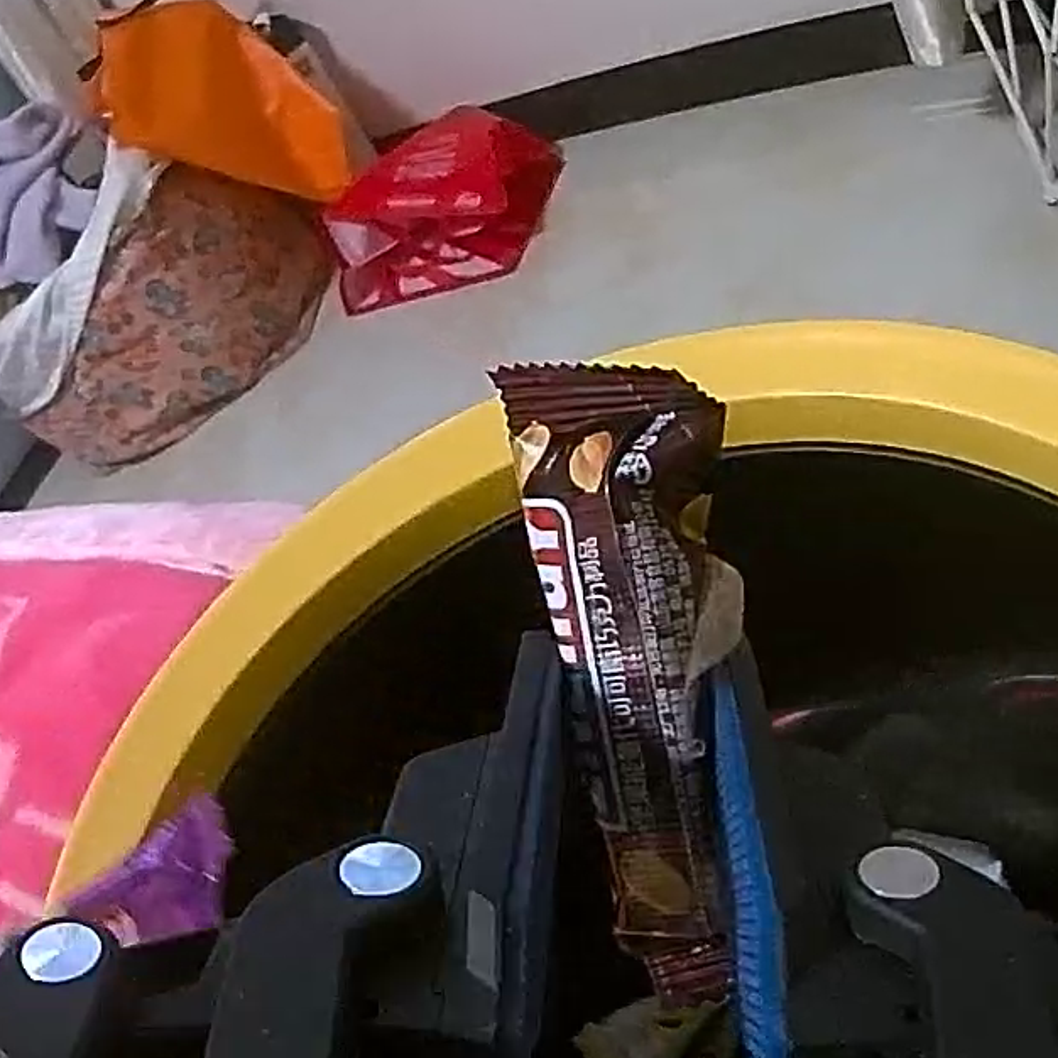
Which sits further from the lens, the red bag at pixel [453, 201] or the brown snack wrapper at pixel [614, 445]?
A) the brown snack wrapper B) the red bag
B
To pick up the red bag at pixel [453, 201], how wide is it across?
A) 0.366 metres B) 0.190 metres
A
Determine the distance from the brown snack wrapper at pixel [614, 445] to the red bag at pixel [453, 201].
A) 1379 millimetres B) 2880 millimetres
A
